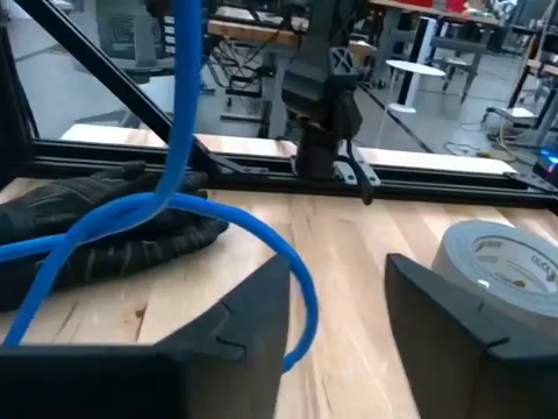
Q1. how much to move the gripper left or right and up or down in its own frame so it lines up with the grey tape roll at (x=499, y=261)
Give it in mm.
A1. right by 177 mm; down by 118 mm

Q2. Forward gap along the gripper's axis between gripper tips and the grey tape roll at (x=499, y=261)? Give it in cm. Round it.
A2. 22 cm

